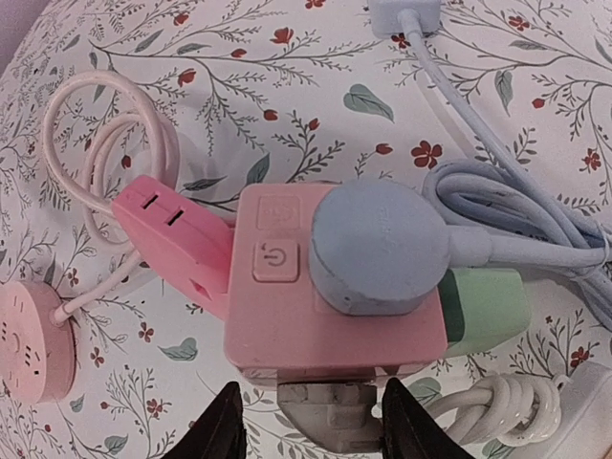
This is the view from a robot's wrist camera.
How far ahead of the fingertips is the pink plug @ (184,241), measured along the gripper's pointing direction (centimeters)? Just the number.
2.7
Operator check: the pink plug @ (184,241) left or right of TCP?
left
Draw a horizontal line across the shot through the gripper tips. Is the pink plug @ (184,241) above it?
yes
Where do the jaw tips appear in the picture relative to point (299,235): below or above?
below
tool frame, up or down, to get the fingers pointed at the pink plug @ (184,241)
up
